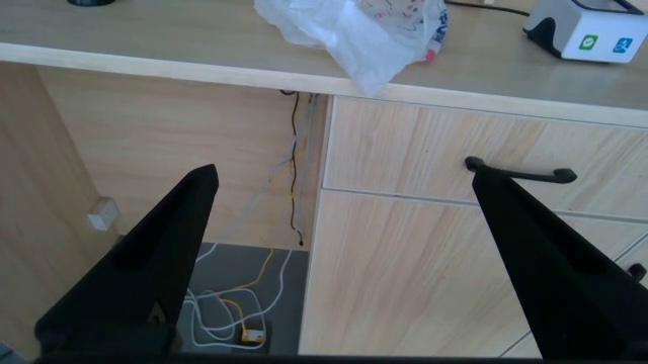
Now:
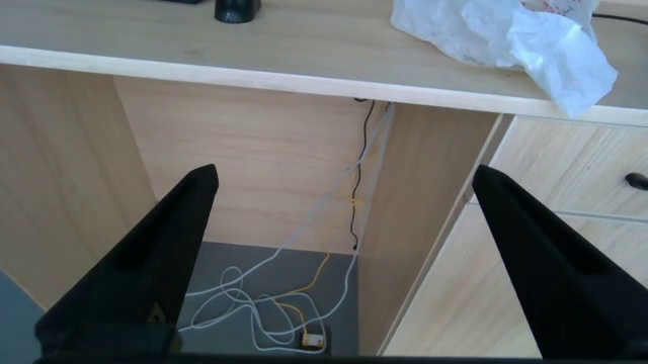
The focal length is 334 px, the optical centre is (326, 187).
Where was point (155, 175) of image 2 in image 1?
[97, 171]
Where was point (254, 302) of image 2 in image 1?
[196, 298]
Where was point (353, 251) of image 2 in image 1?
[300, 246]
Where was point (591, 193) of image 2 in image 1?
[439, 178]
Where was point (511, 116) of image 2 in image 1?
[334, 97]
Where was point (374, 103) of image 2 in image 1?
[298, 96]
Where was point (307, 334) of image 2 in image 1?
[246, 329]
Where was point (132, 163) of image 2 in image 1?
[66, 157]
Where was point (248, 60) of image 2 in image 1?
[68, 41]
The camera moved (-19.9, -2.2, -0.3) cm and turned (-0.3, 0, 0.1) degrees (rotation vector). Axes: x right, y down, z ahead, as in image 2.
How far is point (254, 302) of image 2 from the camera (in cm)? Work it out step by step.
In image 1: (196, 298)
Lens distortion: small
Without the rotation = (196, 298) rotated by (0.3, 0, -0.1) degrees = (196, 296)
Disparity in x = 196 - 254 = -58 px
Pixels from centre = 196 - 326 = -130 px
Depth = (focal length * move right - pixels from centre * move ahead) / disparity = (334 * (-19.9) - (-130) * (-0.3)) / (-58) = (-6646.6 - 39) / (-58) = -6685.6 / (-58) = 115.3 cm
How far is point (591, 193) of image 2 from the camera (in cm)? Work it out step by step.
In image 1: (439, 178)
Lens distortion: small
Without the rotation = (439, 178) rotated by (0.3, 0, -0.1) degrees = (439, 176)
Disparity in x = 439 - 591 = -152 px
Pixels from centre = 439 - 326 = 113 px
Depth = (focal length * move right - pixels from centre * move ahead) / disparity = (334 * (-19.9) - 113 * (-0.3)) / (-152) = (-6646.6 - (-33.9)) / (-152) = -6612.7 / (-152) = 43.5 cm
